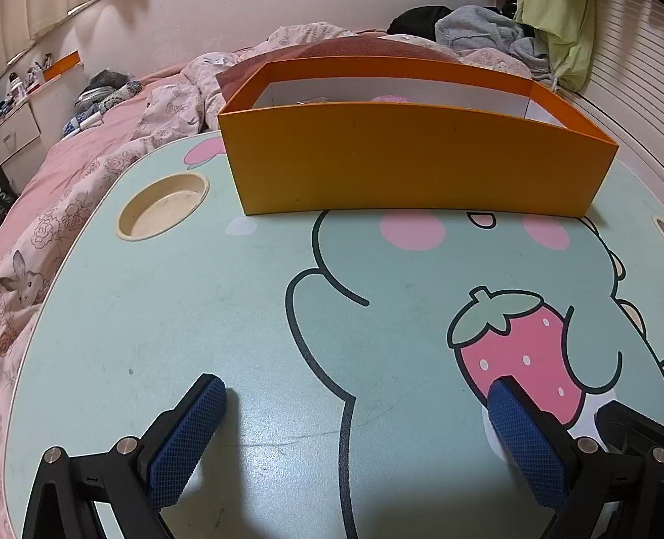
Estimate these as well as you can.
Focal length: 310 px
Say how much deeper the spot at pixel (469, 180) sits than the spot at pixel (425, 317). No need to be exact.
Looks like 3 cm.

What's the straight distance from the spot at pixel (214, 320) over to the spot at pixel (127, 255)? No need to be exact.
The distance is about 9 cm.

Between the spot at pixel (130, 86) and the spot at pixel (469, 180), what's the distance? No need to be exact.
141 cm

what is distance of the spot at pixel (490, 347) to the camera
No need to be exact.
The camera is 12 cm from the spot at pixel (490, 347).

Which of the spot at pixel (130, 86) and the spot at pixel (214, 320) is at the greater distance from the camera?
The spot at pixel (130, 86) is further.

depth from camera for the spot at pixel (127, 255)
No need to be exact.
The depth is 17 cm.

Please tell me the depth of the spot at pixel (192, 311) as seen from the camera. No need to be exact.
The depth is 14 cm.

